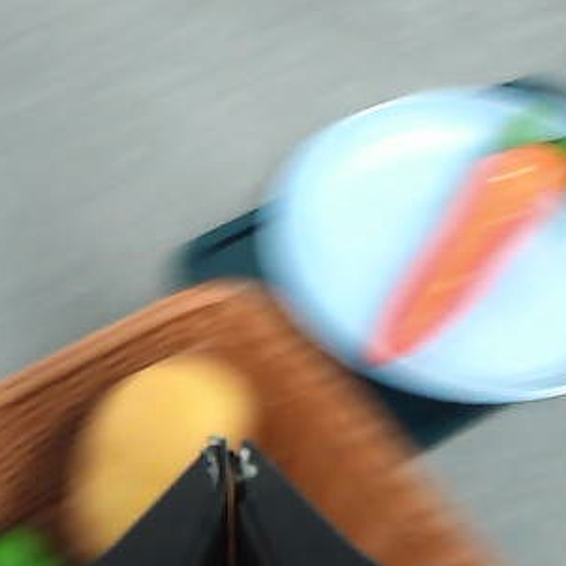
What is the true 3D distance from the carrot @ (514, 188) to the rounded yellow-brown potato @ (147, 429) (centimetres)? Tell me briefly. -> Best guess: 26.3 centimetres.
Tell me the width of the carrot in the real world. I need it in centimetres. Tell me briefly. -> I'd estimate 3.8 centimetres.
Depth of the carrot from the viewer (centimetres)? Tell me briefly. -> Estimated at 47.5 centimetres.
